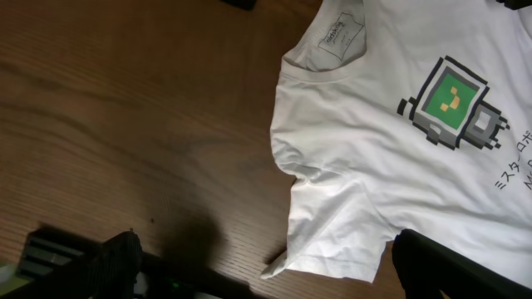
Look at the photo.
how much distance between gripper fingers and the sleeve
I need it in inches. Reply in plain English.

11.8 in from the fingertips.

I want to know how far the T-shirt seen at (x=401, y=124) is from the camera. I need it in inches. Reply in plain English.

14.0 in or so.

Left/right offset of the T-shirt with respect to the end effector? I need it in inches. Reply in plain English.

It's 7.0 in right.

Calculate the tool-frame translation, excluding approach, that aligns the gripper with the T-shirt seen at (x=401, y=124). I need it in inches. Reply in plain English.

Go 7.0 in right and 2.2 in down.

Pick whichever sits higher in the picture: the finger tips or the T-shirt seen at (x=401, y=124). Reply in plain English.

In the picture, the T-shirt seen at (x=401, y=124) appears higher than the finger tips.

